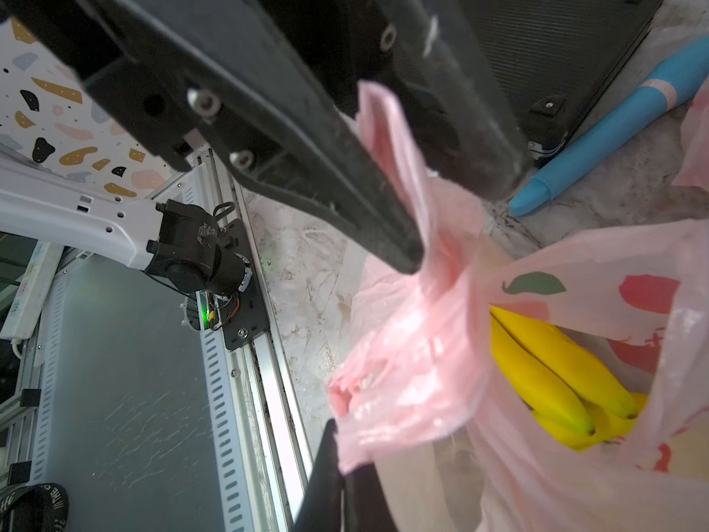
[request] How far is the banana @ (559,364) to the point at (1,444)?
[reply] Approximately 902 millimetres
[request] Depth reading at the point at (205,327)?
[reply] Approximately 451 millimetres
[request] Let me check the distance from the point at (135,493) to the point at (205,327).
[reply] Approximately 220 millimetres
[request] Would you say the point at (72,343) lies more than 300 millimetres from where the camera is?
[reply] Yes
[request] The point at (72,343) from the point at (270,489), distance?
[reply] Approximately 508 millimetres
[request] How far off is the point at (224,494) from the point at (560,185)?
[reply] Approximately 507 millimetres
[request] Would you say the point at (224,494) or the banana @ (559,364) is farther from the camera?
[reply] The point at (224,494)
